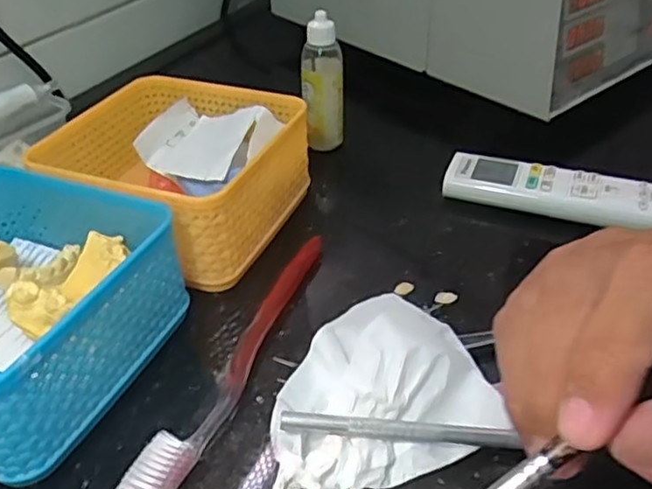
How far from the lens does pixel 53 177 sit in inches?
13.58

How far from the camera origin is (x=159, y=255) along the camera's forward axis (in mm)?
311

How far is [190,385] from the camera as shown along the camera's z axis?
1.021 feet

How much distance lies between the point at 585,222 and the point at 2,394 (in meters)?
0.36

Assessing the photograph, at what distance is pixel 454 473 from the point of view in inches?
10.59

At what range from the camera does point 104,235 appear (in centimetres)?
34.9

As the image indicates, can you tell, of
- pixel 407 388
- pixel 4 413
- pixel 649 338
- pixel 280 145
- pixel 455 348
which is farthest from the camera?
pixel 280 145

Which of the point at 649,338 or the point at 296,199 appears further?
the point at 296,199

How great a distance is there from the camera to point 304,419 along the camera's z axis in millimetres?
266

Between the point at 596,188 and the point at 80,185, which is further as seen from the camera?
the point at 596,188

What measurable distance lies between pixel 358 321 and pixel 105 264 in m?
0.13

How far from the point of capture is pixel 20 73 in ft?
1.78

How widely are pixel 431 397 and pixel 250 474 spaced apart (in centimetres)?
8.5

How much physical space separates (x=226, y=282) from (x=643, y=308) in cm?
25.2

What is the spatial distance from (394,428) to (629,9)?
455mm

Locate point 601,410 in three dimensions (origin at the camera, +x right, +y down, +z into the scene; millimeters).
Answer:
(62, 37, 144)

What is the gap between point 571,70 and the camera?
0.52m

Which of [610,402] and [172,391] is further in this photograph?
[172,391]

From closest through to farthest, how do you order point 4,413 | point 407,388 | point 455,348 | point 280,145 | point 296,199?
point 4,413 < point 407,388 < point 455,348 < point 280,145 < point 296,199

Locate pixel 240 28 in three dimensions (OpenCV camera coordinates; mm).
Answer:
(-109, -274, 818)

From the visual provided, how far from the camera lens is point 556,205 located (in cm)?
43.7

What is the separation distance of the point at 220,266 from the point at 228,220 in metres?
0.03

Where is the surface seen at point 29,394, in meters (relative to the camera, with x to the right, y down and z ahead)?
(-0.114, 0.058, 0.250)
